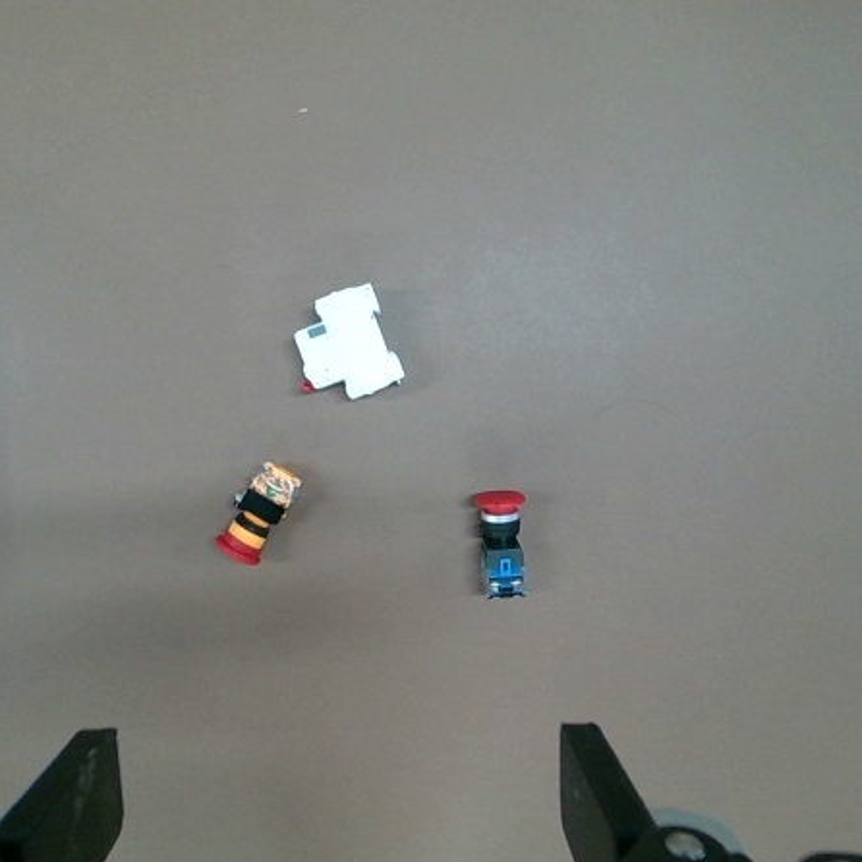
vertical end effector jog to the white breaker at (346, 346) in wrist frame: Up by 0.10 m
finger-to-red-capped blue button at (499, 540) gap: 0.41 m
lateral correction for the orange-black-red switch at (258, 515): Left
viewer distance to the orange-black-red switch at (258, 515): 0.57 m
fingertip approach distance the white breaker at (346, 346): 0.40 m
